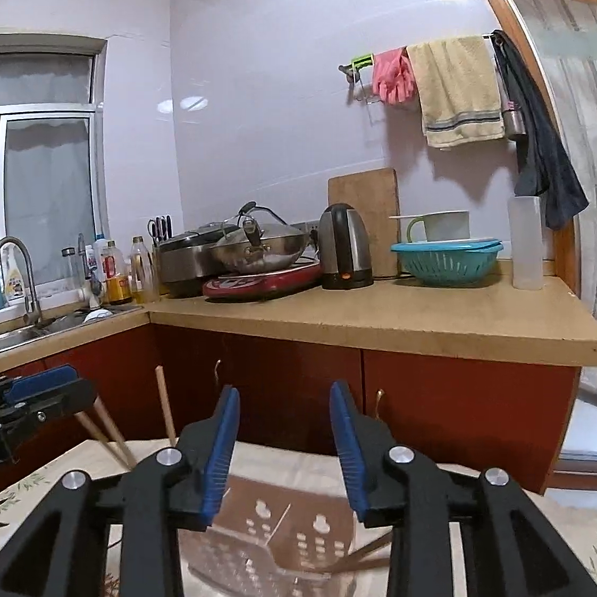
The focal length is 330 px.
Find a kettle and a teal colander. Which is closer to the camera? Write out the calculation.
Kettle: pixel (343, 238), depth ≈ 80.9 cm
Teal colander: pixel (444, 263), depth ≈ 67.5 cm
Comparison: 67.5 < 80.9
Closer to the camera: teal colander
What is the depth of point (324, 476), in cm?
45.4
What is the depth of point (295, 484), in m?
0.441
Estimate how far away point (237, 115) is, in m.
1.265
